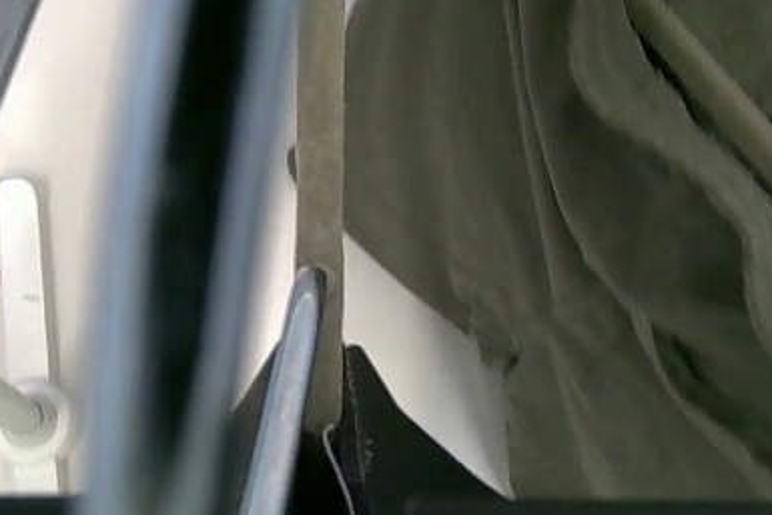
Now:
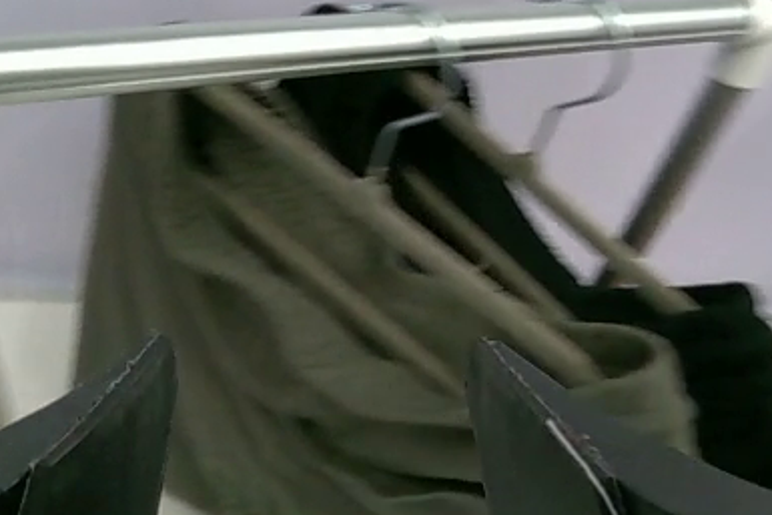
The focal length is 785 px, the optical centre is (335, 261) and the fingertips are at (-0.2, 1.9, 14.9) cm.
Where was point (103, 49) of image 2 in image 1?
out of view
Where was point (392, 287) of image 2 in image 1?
out of view
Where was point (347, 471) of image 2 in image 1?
[709, 414]
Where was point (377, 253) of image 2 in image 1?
out of view
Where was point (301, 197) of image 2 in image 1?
out of view
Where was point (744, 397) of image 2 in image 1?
out of view
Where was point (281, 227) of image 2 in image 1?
[716, 47]
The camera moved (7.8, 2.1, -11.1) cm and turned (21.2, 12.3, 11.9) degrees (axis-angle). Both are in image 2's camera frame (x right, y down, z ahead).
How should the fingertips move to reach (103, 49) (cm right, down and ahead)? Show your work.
In image 1: out of view, so can't triangulate
Depth ≈ 23.5 cm
Right of the camera = (x − centre x) × depth / focal length = (103 − 335) × 23.5 / 785 = -6.9 cm
Down from the camera = (y − centre y) × depth / focal length = (49 − 261) × 23.5 / 785 = -6.3 cm
From the fingertips = (right, down, depth) − fingertips = (-6.9, -6.3, 23.5) − (-0.2, 1.9, 14.9) = (-6.7, -8.2, 8.6) cm
If I closed now, would that point be between the fingertips? no
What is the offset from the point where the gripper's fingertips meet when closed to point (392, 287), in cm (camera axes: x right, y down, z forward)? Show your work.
In image 1: out of view, so can't triangulate
Depth ≈ 35.7 cm
Right of the camera = (x − centre x) × depth / focal length = (392 − 335) × 35.7 / 785 = 2.6 cm
Down from the camera = (y − centre y) × depth / focal length = (287 − 261) × 35.7 / 785 = 1.2 cm
From the fingertips = (right, down, depth) − fingertips = (2.6, 1.2, 35.7) − (-0.2, 1.9, 14.9) = (2.8, -0.7, 20.8) cm
If I closed now, would that point be between the fingertips? no
